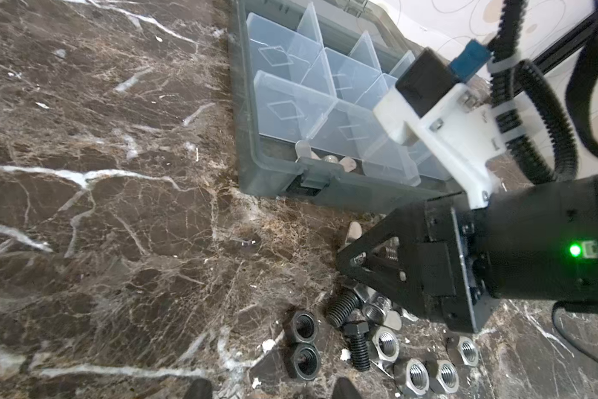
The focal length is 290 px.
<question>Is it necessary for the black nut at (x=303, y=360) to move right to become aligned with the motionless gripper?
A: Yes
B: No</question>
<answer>B</answer>
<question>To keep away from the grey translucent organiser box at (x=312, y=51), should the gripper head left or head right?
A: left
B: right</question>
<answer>A</answer>
